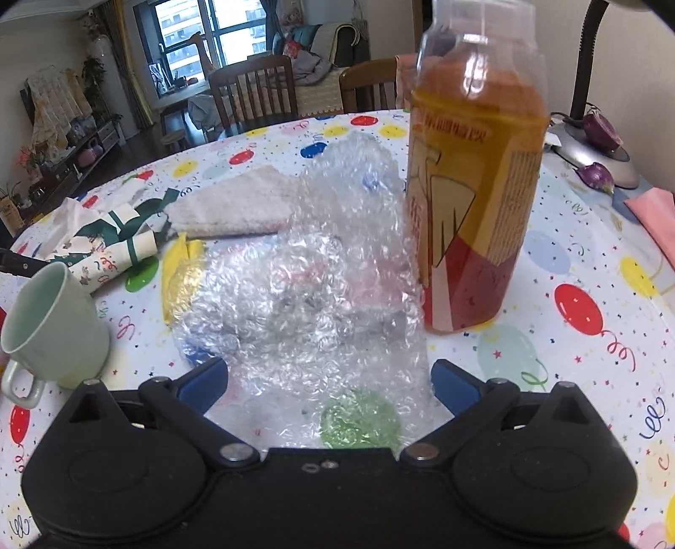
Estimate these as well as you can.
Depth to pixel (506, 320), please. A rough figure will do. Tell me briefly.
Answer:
Depth: 19 centimetres.
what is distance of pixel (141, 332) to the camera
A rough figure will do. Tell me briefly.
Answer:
Approximately 22 centimetres.
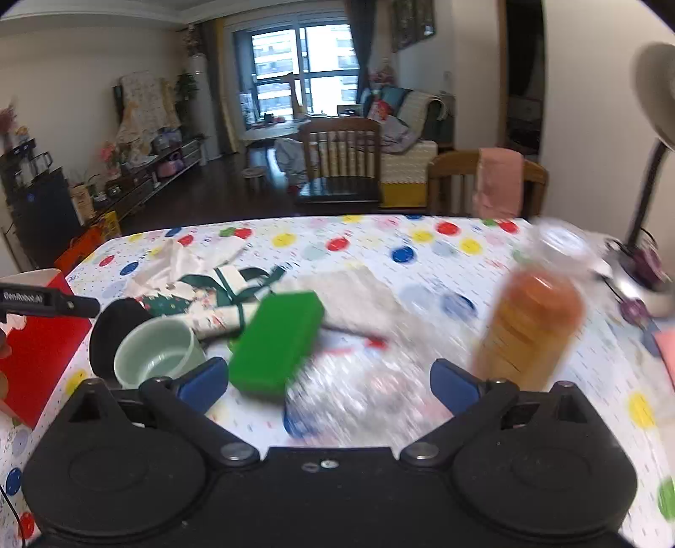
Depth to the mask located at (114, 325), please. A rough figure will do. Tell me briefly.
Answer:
Depth: 28 centimetres.
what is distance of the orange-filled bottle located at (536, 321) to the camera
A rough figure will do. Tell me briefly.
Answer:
Approximately 15 centimetres.
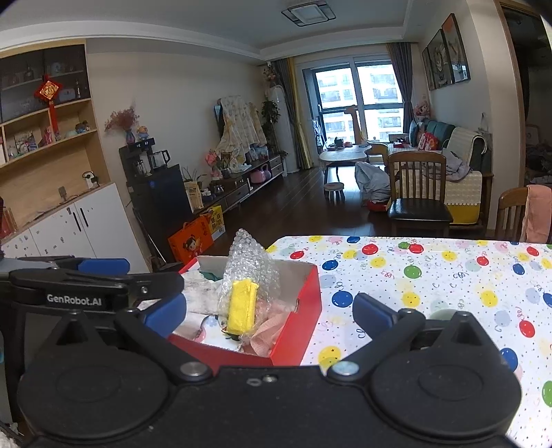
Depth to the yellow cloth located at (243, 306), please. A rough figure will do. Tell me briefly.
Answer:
Depth: 38 centimetres.
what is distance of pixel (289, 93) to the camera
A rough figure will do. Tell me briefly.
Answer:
Approximately 433 centimetres.
